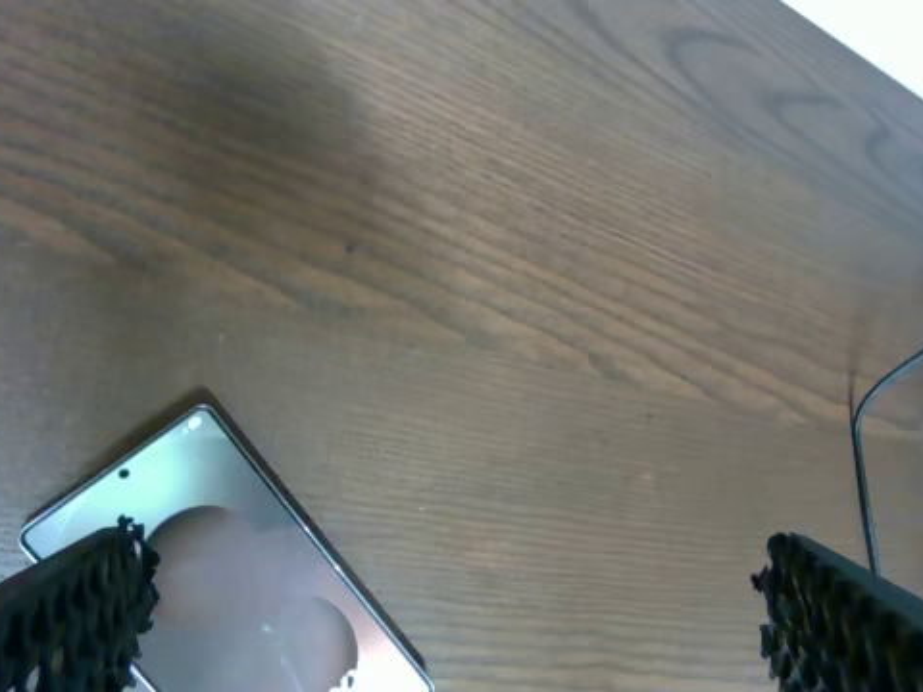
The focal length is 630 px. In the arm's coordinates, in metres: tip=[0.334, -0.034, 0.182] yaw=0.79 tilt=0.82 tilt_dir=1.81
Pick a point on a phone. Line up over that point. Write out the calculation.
Phone: pixel (270, 623)
Where the gripper would land: (244, 512)
Gap right in the image ≈ 0.013 m
Gap up in the image ≈ -0.043 m
Image right, in the arm's axes = (cos(yaw), sin(yaw)) = (cos(0.79), sin(0.79)) = (0.704, 0.710)
Image up, in the arm's axes = (-sin(yaw), cos(yaw)) = (-0.710, 0.704)
Move = gap right · image right + gap up · image up = 0.013 · (0.704, 0.710) + (-0.043) · (-0.710, 0.704) = (0.040, -0.021) m
Target = tip + move = (0.334, -0.034) + (0.040, -0.021) = (0.374, -0.055) m
Length of the move = √(0.040² + (-0.021)²) = 0.045 m
Lined up to begin with (within 0.02 m)? 0.045 ≥ 0.02, so no
